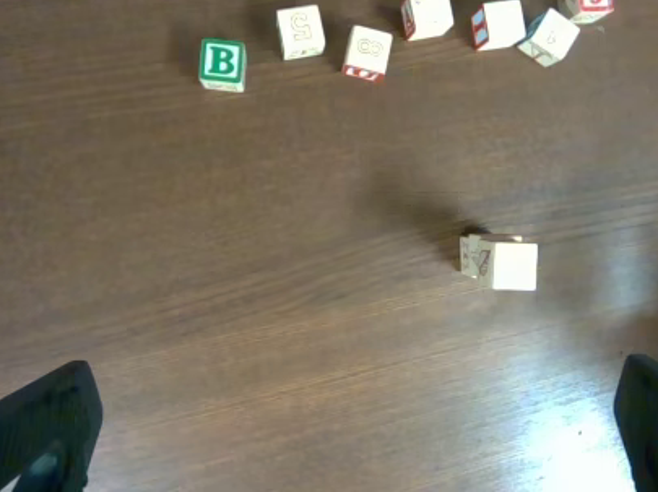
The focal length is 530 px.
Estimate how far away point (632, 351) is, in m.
0.46
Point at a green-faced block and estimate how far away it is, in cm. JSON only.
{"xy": [221, 60], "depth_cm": 37.4}
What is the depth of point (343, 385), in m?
0.42
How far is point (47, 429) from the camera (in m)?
0.08
